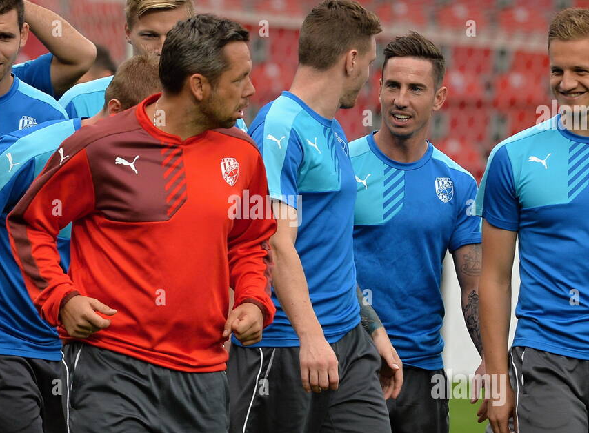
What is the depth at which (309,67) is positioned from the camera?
15.1 feet

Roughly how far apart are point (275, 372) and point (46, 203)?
1226mm

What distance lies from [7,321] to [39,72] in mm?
1316

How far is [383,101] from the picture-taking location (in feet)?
16.5

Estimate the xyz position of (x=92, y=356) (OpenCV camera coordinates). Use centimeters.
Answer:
(-57, 39, 357)

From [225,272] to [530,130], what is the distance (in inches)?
52.2

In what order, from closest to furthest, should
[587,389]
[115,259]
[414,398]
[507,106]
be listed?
[115,259], [587,389], [414,398], [507,106]

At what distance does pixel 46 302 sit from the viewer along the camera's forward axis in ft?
11.2

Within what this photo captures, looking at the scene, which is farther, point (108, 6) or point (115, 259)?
point (108, 6)

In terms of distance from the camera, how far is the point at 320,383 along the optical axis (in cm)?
397

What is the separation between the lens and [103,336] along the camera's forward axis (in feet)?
11.7

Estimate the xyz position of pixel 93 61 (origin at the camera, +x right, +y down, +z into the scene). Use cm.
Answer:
(-81, -63, 515)

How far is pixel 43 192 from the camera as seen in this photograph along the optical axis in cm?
354

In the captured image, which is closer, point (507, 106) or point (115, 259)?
point (115, 259)

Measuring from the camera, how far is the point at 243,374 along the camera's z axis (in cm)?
448

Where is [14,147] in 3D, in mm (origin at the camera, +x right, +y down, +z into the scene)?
(-872, -214, 3960)

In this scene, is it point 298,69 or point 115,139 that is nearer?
point 115,139

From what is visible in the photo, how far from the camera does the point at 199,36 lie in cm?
363

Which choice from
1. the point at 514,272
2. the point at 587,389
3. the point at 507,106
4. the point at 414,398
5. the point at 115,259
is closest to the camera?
the point at 115,259

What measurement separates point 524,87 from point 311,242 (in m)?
8.71

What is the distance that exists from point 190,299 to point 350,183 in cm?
111

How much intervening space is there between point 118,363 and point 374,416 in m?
1.22

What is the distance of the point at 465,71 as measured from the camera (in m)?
13.0
